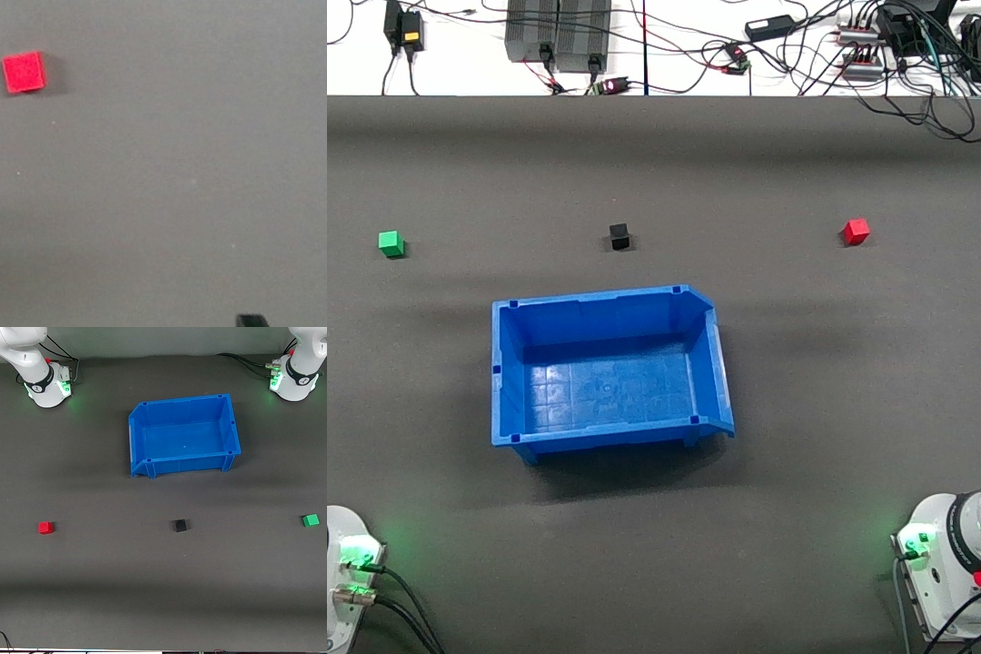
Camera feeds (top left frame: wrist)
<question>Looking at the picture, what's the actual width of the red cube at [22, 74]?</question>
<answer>Approximately 43 millimetres</answer>
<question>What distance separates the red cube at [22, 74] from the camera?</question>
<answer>Approximately 568 millimetres</answer>
